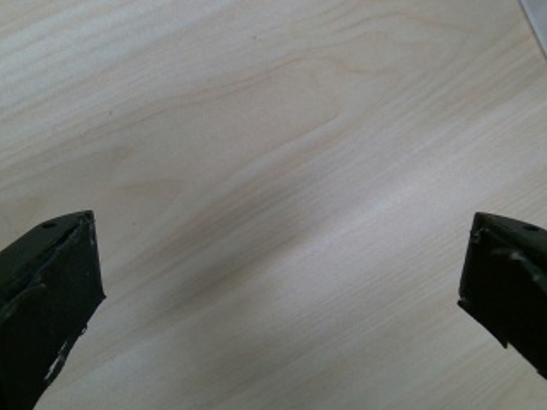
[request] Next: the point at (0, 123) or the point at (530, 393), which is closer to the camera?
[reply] That's the point at (0, 123).
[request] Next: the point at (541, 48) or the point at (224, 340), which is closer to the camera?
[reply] That's the point at (224, 340).
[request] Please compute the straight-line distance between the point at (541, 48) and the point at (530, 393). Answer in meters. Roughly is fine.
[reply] About 0.16 m apart.
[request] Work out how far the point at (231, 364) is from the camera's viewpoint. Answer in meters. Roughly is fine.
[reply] It's 0.15 m away.
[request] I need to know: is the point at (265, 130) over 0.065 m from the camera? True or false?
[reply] true
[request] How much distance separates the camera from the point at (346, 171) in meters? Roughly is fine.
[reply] About 0.16 m.
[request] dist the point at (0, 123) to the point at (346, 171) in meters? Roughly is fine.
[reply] Around 0.14 m.
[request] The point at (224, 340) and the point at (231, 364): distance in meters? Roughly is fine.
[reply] Close to 0.01 m.
